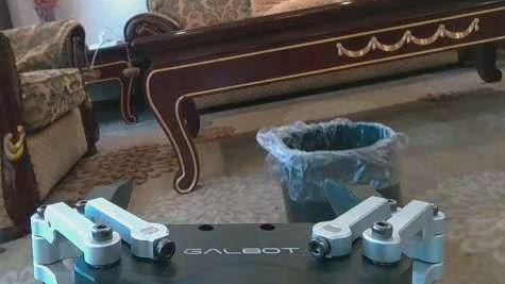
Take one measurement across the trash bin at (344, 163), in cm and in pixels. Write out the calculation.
Physical size ≈ 20.7 cm
Edges: (278, 177), (398, 153)
Size in the image = √((398 - 278)² + (177 - 153)²) = 122 px
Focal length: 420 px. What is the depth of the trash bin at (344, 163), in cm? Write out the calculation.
Depth = focal length × physical size / size in the image = 420 × 20.7 / 122 = 71.3 cm
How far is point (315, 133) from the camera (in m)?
0.890
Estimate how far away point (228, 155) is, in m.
1.683
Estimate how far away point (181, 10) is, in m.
3.083
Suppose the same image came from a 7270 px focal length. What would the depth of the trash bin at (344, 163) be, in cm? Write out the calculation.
Depth = focal length × physical size / size in the image = 7270 × 20.7 / 122 = 1233.5 cm
